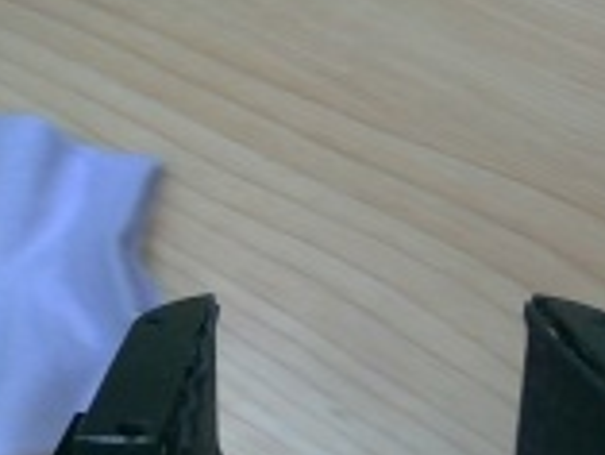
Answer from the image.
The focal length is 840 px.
which one is more distant pixel (549,59) or pixel (13,348)
Answer:
Pixel (549,59)
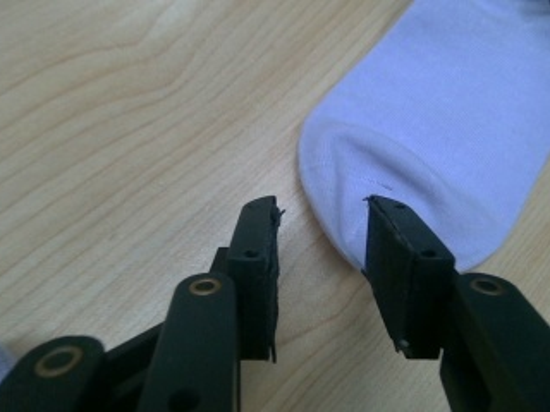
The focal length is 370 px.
which one is more distant pixel (174,163) or pixel (504,31)
Answer:
Pixel (504,31)
